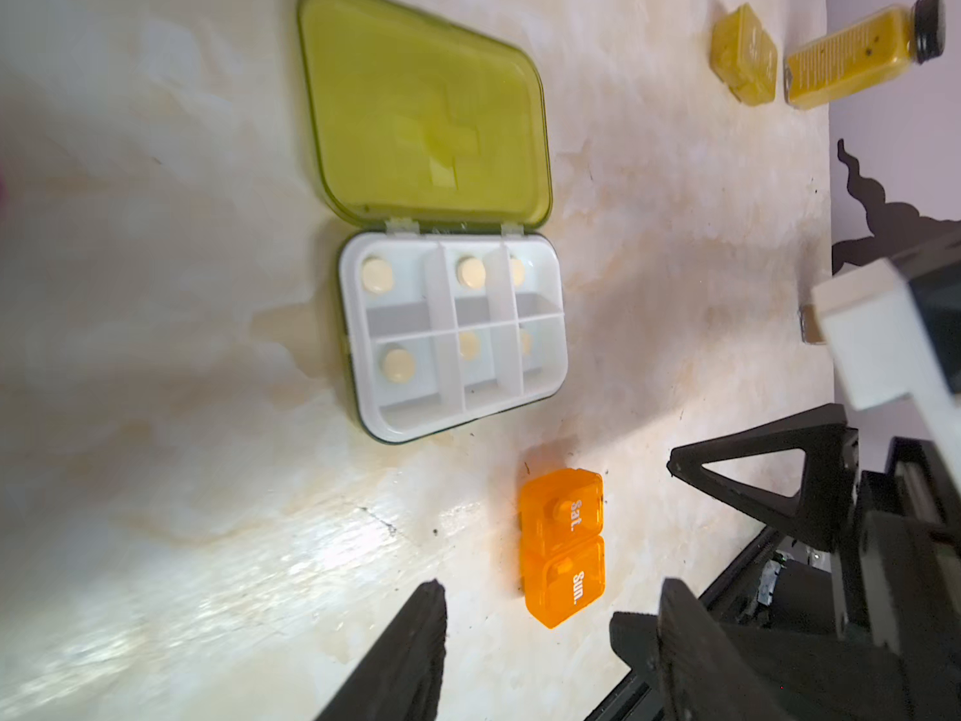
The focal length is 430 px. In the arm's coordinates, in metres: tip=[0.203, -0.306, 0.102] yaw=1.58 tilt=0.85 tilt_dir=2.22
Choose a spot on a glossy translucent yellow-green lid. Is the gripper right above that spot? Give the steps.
Glossy translucent yellow-green lid: pixel (425, 112)
Where the gripper would land: (382, 514)
Gap right in the picture: about 0.015 m
Gap up in the picture: about 0.142 m
Picture right, in the arm's axes = (cos(yaw), sin(yaw)) = (cos(1.58), sin(1.58)) = (-0.009, 1.000)
Picture up, in the arm's axes = (-sin(yaw), cos(yaw)) = (-1.000, -0.009)
Move = gap right * picture right + gap up * picture up = 0.015 * (-0.009, 1.000) + 0.142 * (-1.000, -0.009) = (-0.142, 0.014) m
Target = tip + move = (0.203, -0.306) + (-0.142, 0.014) = (0.061, -0.292) m
Length of the move = sqrt((-0.142)^2 + 0.014^2) = 0.143 m
Lined up (within 0.02 m)? 0.143 >= 0.02, so no
